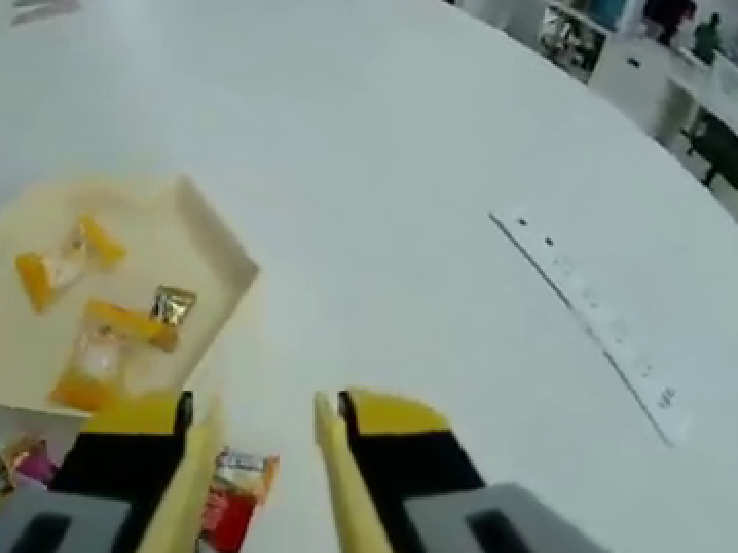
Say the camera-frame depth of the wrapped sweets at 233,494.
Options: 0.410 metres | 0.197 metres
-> 0.197 metres
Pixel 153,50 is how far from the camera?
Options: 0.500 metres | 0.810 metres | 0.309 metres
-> 0.500 metres
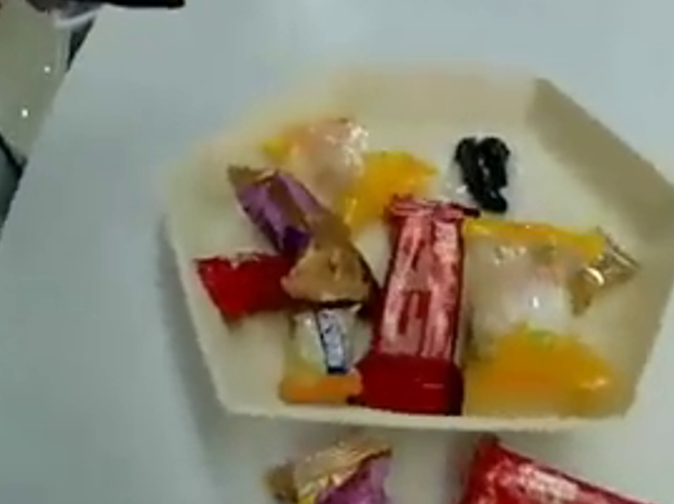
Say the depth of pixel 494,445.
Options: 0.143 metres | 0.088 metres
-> 0.143 metres
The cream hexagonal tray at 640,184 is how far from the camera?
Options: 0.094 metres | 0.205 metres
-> 0.205 metres
